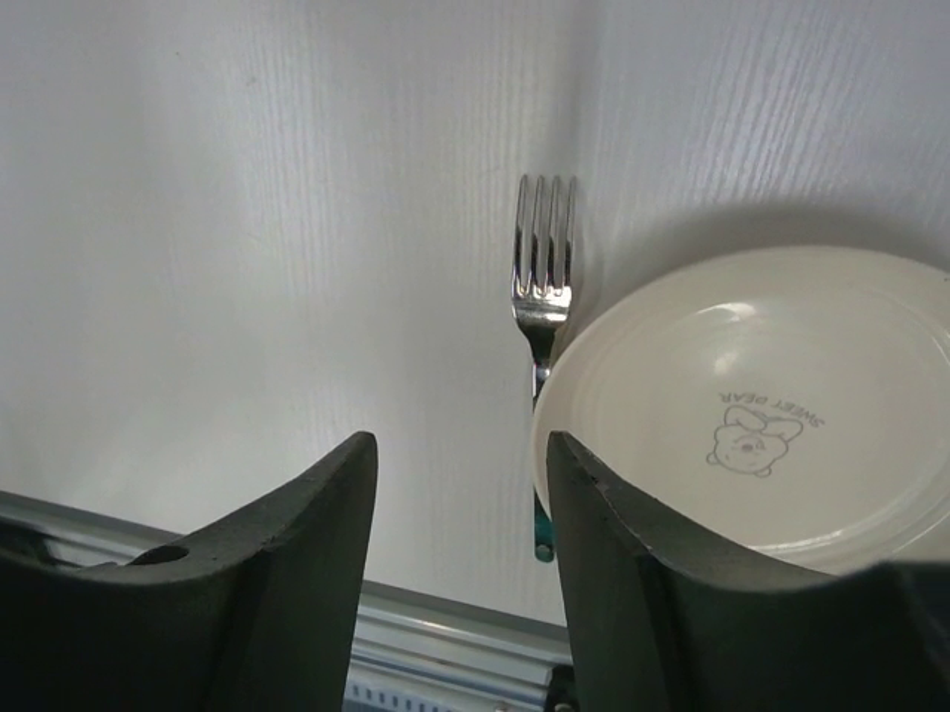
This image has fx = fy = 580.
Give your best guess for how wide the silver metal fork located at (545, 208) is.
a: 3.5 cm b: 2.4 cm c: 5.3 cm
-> b
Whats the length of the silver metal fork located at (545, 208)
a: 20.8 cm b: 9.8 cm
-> b
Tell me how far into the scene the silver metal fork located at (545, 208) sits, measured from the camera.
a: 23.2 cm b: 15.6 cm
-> a
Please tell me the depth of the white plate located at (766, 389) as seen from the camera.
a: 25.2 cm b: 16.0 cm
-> a
